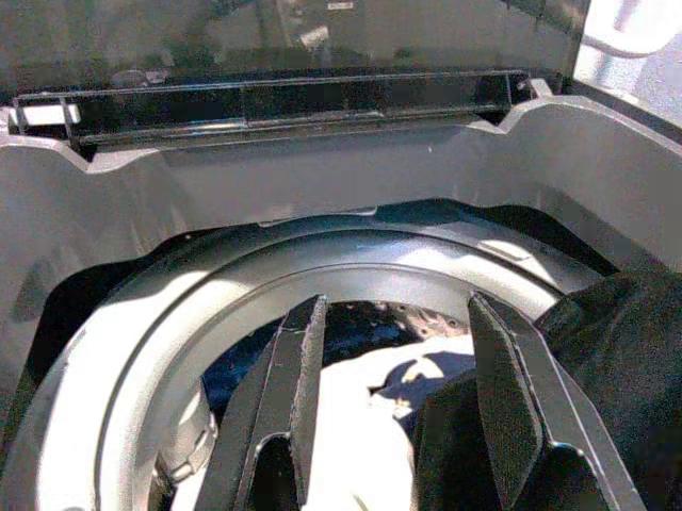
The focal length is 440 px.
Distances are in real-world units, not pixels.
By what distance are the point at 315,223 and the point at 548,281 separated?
0.704ft

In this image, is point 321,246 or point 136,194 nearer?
point 136,194

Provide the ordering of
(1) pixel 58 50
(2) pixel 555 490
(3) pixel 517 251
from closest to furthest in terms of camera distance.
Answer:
(2) pixel 555 490, (1) pixel 58 50, (3) pixel 517 251

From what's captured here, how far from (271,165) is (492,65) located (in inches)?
7.22

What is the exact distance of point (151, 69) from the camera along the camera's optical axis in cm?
26.7

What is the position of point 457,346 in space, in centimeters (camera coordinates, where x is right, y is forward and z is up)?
(10.3, 39.5, -8.3)

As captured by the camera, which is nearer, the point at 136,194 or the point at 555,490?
the point at 555,490

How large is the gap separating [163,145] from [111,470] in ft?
0.67

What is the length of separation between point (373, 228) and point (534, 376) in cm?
34.1

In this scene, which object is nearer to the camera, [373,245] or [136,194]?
[136,194]

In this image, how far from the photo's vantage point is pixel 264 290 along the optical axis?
0.40 m

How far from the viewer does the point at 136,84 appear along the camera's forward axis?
26.7 cm

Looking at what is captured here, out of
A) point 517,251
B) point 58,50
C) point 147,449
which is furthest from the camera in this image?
point 517,251

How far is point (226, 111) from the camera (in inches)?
11.04

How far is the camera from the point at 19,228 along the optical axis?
0.761 ft

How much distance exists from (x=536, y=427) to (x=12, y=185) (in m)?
0.27

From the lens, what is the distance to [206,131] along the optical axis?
0.916ft

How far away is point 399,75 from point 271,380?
0.28 metres

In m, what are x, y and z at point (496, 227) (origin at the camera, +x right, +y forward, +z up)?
(0.145, 0.416, 0.027)

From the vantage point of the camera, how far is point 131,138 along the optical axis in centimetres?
26.8

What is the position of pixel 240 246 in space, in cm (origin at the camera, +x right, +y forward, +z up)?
(-8.9, 37.1, 0.7)

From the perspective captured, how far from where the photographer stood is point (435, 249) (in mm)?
426

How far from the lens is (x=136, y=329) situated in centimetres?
31.9
